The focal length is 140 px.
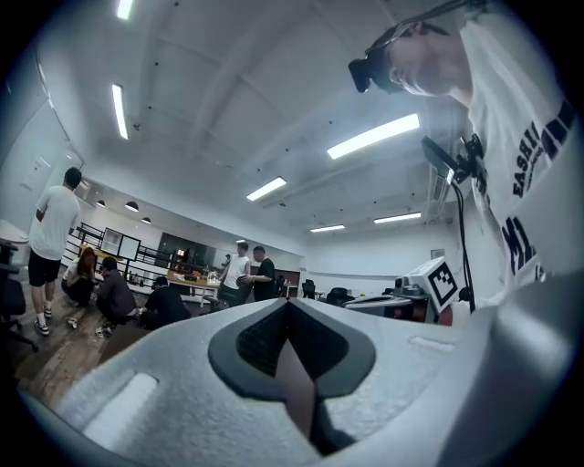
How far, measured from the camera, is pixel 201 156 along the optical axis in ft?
9.66

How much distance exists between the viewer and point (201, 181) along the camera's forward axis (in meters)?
3.37

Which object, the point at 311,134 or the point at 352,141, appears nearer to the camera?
the point at 352,141

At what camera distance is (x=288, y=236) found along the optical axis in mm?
5599

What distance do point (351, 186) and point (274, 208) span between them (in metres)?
2.68

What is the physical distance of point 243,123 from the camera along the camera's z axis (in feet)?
7.07

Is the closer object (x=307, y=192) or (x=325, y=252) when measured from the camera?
(x=307, y=192)

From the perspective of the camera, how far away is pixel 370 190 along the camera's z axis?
10.288 ft

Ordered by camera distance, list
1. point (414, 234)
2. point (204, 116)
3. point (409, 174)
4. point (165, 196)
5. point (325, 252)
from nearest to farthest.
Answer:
point (204, 116) < point (409, 174) < point (165, 196) < point (414, 234) < point (325, 252)

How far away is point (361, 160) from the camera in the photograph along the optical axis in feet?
8.04

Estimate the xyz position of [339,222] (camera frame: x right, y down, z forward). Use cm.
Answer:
(182.5, -36.7, 488.3)

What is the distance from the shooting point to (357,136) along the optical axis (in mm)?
1360

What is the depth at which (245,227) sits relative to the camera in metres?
4.26

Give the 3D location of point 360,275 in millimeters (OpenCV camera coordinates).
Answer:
(2550, 1587, 4534)

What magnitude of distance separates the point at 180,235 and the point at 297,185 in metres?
5.87

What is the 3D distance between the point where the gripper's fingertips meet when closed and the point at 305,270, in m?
6.18

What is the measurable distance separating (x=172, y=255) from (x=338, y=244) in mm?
7554

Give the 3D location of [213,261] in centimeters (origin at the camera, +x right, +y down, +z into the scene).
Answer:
(-379.5, 146.4, 629.6)

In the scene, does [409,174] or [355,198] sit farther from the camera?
[355,198]

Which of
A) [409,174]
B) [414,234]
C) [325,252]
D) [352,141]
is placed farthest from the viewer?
[325,252]

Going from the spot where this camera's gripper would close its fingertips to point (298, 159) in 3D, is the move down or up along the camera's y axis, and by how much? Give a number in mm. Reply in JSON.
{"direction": "up", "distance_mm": 1658}

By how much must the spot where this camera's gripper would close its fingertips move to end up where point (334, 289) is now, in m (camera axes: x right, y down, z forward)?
(0.726, 0.904, 2.022)

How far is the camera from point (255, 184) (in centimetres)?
382.4

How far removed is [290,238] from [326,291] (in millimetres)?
2598

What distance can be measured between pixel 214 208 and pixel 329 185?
10.534ft

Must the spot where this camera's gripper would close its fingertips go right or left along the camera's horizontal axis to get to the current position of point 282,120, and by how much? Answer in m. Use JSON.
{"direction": "left", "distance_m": 0.145}

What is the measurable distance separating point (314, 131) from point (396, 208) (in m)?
3.21
